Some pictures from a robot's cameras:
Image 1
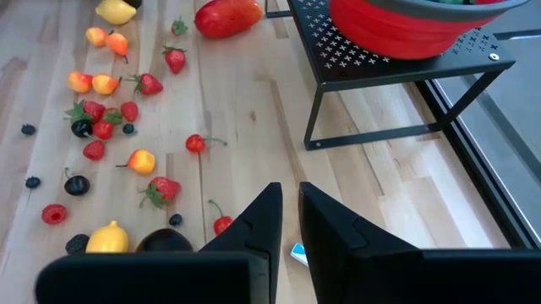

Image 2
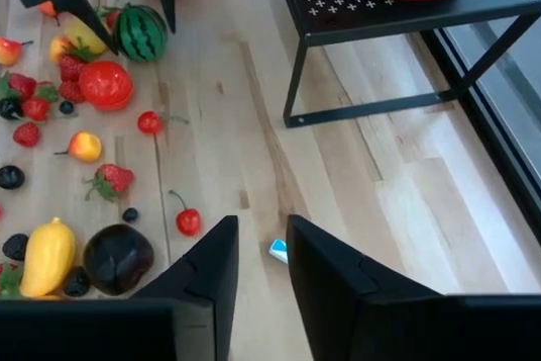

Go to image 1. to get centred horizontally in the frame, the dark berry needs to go right.
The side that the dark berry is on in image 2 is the left.
